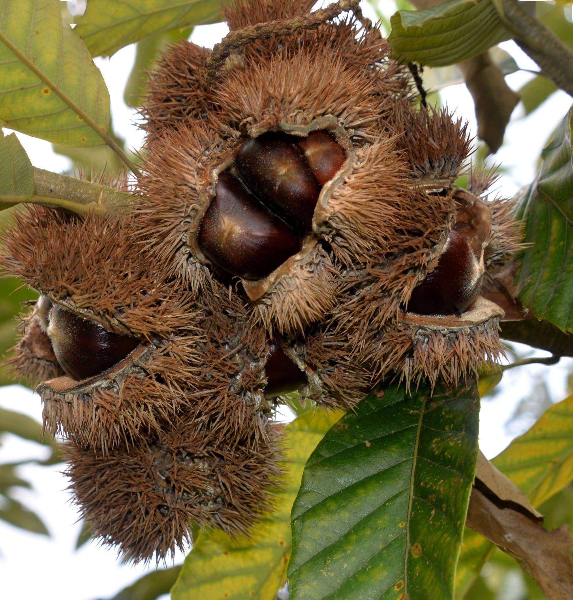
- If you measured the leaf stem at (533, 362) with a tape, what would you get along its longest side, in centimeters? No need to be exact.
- 2 cm
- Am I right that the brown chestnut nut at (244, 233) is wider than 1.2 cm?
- yes
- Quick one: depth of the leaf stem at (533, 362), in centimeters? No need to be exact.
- 34 cm
